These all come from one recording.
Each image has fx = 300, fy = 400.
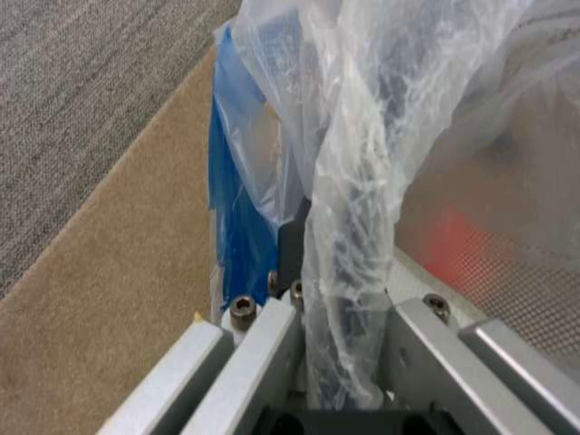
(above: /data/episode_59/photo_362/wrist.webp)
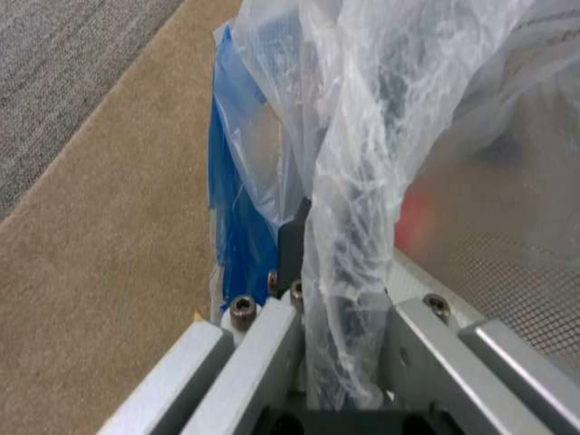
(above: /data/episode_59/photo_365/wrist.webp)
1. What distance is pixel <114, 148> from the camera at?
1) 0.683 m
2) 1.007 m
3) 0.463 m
3
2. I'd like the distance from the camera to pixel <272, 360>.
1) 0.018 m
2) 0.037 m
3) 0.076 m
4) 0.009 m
3
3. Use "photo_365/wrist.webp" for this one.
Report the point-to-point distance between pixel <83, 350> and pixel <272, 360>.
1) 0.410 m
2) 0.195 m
1
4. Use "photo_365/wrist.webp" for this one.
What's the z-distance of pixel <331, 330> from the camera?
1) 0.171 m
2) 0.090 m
2
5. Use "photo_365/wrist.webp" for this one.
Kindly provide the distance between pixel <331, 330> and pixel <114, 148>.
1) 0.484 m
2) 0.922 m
1
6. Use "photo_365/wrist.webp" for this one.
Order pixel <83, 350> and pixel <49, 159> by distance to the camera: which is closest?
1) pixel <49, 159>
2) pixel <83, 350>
2
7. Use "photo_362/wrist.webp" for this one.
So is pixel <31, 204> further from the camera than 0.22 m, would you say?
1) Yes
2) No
1
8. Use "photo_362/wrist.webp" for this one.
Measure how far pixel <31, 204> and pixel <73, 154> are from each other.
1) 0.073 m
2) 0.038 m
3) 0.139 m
1
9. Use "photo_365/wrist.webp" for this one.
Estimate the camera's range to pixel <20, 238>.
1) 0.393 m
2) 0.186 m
1
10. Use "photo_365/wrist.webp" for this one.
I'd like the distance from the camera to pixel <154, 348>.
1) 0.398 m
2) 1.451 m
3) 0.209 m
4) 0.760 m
1
